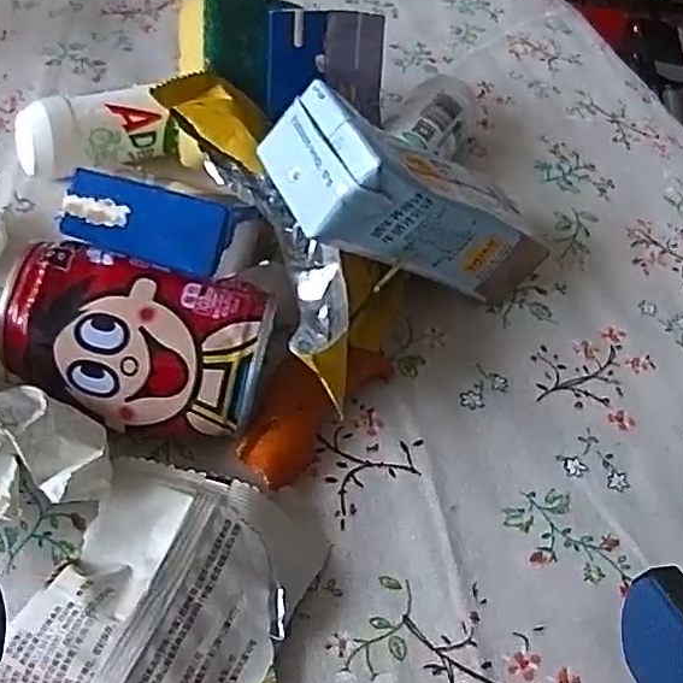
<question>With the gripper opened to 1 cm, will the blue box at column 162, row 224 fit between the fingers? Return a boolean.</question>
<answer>False</answer>
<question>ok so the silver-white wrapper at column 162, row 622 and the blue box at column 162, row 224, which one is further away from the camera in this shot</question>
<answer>The blue box is the farther one.</answer>
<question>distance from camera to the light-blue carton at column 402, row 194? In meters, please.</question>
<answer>Maybe 0.221 m.</answer>
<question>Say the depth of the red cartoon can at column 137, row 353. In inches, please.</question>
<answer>8.1 in, roughly.</answer>
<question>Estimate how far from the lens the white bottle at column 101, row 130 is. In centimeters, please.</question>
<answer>Looks like 28.6 cm.</answer>
